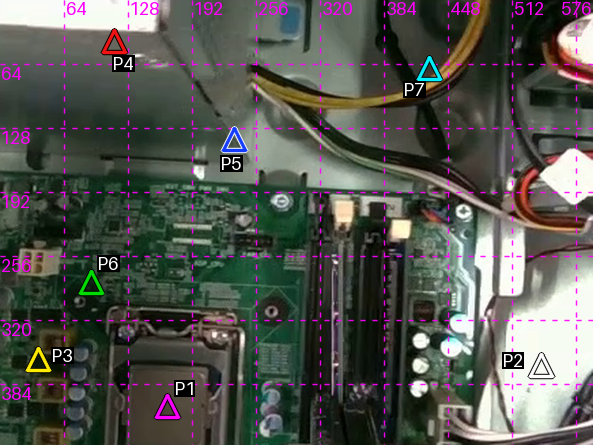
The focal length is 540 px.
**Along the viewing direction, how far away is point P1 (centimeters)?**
It's about 20.8 cm away.

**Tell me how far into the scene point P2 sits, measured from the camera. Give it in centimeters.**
23.0 cm.

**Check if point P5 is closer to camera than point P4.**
No

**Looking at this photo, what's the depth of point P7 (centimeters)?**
Around 22.8 cm.

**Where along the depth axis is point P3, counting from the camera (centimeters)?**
Estimated at 21.3 cm.

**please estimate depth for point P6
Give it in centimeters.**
Estimated at 21.5 cm.

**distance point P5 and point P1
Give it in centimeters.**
That's roughly 11.0 cm.

